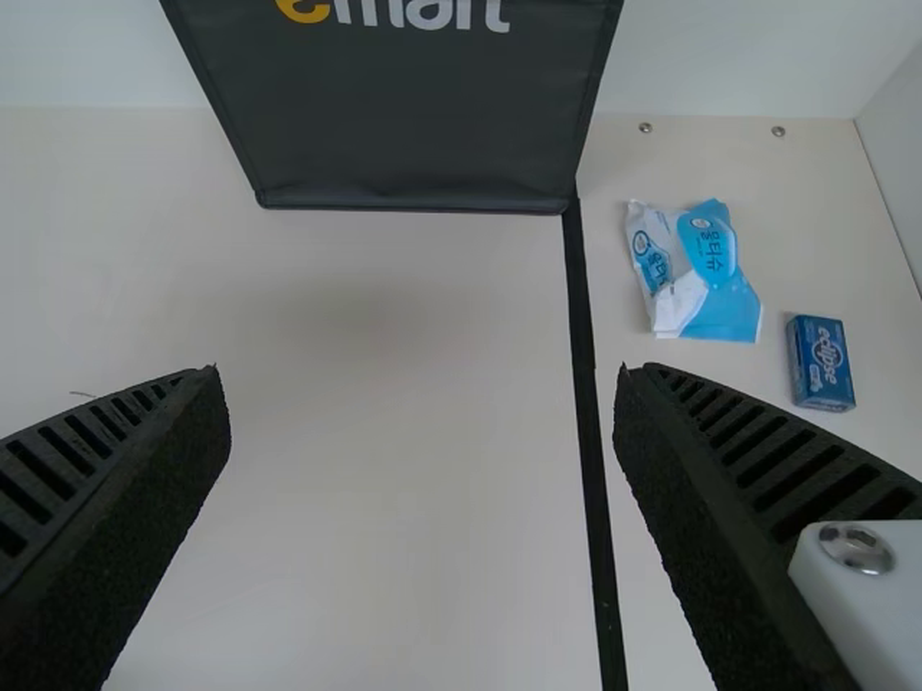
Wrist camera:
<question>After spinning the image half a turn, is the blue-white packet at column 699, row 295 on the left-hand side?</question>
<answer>Yes.</answer>
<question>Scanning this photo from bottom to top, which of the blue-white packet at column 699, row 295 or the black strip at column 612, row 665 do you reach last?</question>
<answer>The blue-white packet.</answer>
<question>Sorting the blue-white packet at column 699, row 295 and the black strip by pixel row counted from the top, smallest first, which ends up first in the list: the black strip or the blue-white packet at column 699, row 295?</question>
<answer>The blue-white packet.</answer>
